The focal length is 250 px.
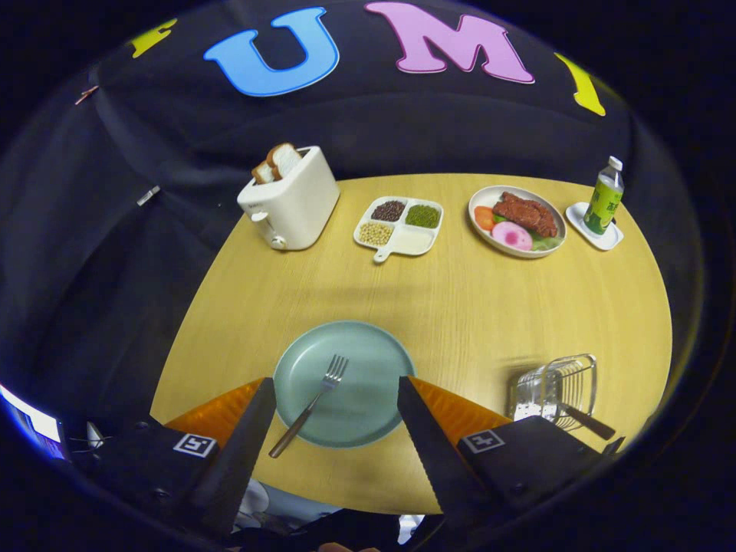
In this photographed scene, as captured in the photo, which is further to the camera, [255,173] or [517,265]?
[255,173]

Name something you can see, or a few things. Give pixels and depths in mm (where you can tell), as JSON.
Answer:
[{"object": "pale green plate", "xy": [370, 360], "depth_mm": 329}, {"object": "green bottle", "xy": [603, 198]}, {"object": "fork", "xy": [310, 405], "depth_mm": 287}, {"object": "wire cutlery holder", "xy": [554, 387]}, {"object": "white toaster", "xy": [292, 201], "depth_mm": 420}, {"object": "dark handle", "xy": [586, 422]}]

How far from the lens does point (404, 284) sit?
1.349 feet

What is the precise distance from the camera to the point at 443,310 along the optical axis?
1.194 ft

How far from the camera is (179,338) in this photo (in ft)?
1.360

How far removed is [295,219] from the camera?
44.6cm

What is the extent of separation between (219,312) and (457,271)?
46.3 cm

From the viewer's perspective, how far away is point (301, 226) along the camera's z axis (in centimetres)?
46.6

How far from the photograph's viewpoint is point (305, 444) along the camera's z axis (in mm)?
261

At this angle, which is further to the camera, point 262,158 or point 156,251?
point 156,251

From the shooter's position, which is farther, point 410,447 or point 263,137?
point 263,137

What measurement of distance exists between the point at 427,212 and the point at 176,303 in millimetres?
947

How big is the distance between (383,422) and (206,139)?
86.7 centimetres

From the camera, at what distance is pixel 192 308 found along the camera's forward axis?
466mm

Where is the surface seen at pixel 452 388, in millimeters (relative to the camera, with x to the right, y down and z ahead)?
(115, 165, 285)

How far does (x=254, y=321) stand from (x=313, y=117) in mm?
559

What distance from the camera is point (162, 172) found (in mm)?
584

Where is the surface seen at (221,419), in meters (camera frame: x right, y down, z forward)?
(-0.062, 0.072, 0.078)
